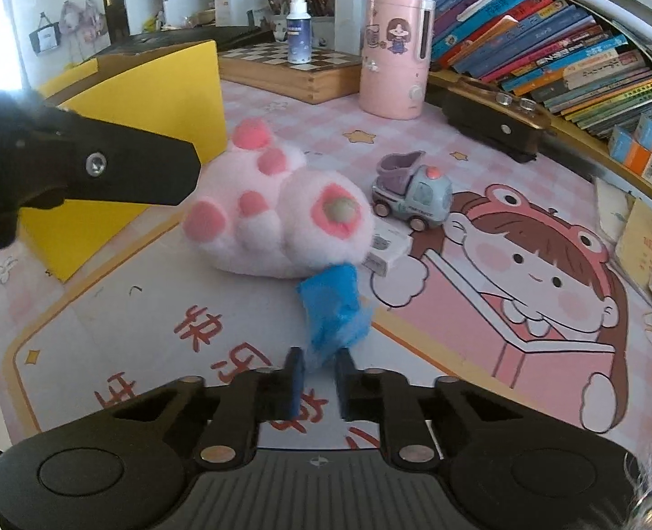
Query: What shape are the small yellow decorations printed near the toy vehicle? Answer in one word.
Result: Star
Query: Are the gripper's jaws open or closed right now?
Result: The gripper is slightly open, with a narrow gap between its jaw tips.
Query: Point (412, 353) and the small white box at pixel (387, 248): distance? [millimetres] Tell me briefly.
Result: It's about 70 millimetres.
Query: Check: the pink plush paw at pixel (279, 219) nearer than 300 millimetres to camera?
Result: Yes
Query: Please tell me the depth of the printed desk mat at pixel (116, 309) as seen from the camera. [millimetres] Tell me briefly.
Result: Maybe 189 millimetres.
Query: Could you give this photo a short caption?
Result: Robot gripper reaching over a cartoon-themed desk
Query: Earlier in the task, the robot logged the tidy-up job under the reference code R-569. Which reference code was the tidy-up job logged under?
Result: The tidy-up job was logged under R-569.
